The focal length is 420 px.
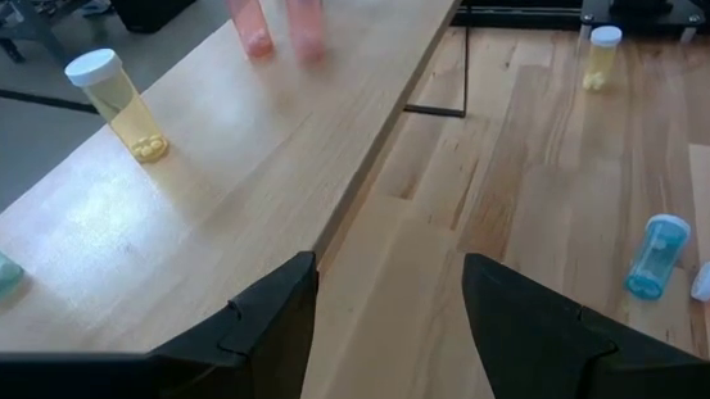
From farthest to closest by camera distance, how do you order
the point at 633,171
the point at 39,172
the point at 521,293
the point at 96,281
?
the point at 39,172 > the point at 633,171 > the point at 96,281 > the point at 521,293

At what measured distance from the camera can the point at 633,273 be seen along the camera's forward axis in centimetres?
28.7

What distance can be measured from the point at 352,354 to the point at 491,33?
0.463 meters

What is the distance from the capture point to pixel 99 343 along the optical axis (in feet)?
0.569

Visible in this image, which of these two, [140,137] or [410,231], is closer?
[140,137]

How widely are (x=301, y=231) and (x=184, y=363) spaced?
158 millimetres

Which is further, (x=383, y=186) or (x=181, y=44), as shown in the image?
(x=181, y=44)

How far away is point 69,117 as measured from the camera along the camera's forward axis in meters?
2.343

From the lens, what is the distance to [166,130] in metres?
0.273

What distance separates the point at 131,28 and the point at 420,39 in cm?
339.4

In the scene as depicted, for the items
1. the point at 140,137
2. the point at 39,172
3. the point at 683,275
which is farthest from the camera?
the point at 39,172

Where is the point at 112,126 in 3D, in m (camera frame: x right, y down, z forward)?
(-0.139, -0.042, 0.238)

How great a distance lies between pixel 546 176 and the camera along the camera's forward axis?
1.240ft

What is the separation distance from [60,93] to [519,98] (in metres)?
2.967

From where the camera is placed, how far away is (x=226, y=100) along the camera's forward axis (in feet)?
0.933

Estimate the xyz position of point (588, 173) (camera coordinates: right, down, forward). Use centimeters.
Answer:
(21.1, -2.3, 37.1)

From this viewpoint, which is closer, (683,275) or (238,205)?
(238,205)

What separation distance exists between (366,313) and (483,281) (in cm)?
24.1

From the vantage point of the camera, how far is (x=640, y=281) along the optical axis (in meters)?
0.285

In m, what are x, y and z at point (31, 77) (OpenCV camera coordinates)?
(-2.181, -0.822, 2.800)

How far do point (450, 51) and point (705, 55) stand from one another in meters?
0.281

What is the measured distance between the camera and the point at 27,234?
22.7 centimetres

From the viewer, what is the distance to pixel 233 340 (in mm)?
62
